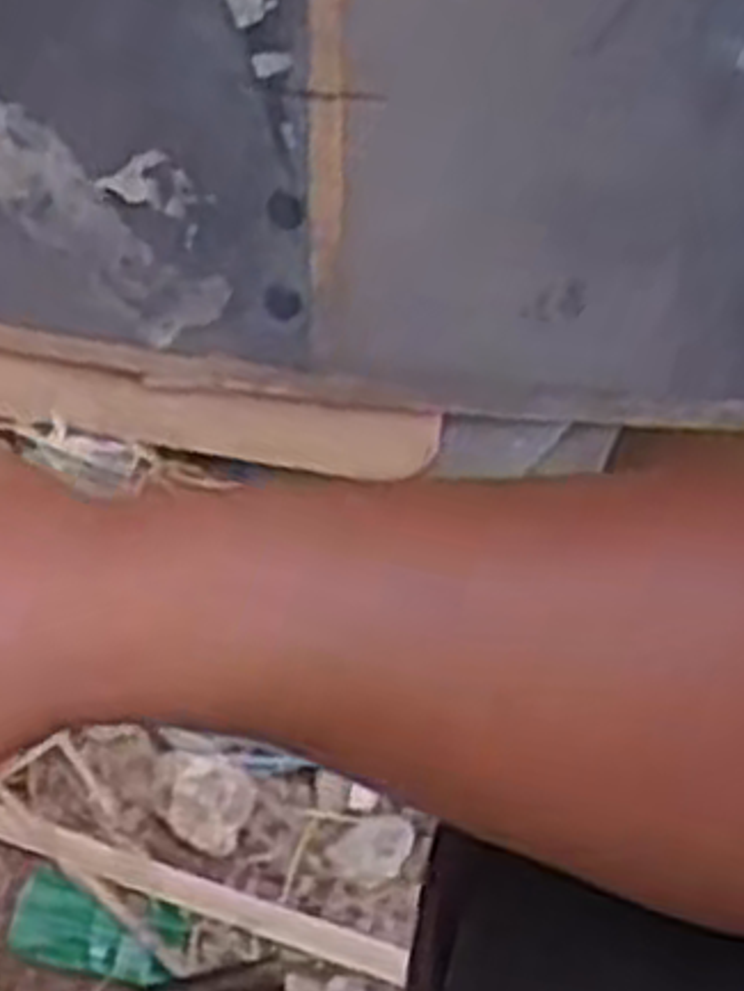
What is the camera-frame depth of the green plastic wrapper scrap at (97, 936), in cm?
94.7
